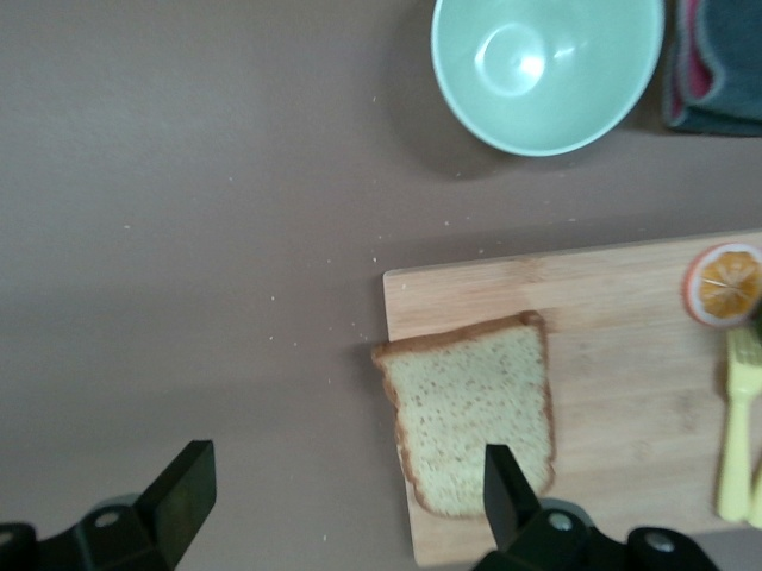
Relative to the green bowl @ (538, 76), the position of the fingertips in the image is lower.
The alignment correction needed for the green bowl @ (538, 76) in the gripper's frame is 10.7 centimetres right and 17.5 centimetres up.
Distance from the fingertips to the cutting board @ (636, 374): 25.4 centimetres.
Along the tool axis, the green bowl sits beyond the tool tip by 13.8 centimetres.
